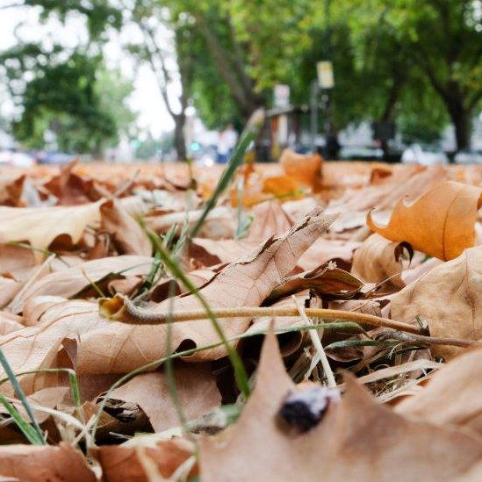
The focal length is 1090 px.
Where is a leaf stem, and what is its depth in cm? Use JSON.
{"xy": [144, 316], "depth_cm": 23.6}
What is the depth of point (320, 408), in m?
0.207
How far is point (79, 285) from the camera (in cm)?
38.1
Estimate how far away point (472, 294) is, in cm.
28.9
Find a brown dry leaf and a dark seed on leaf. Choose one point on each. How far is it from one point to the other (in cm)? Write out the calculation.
Brown dry leaf: at (216, 291), depth ≈ 29.2 cm
Dark seed on leaf: at (307, 406), depth ≈ 20.7 cm
Difference in the image plane ≈ 3.2 cm
Depth difference = 29.2 - 20.7 = 8.5 cm
Distance = √(difference in the image plane² + depth difference²) = √(3.2² + 8.5²) = 9.1 cm
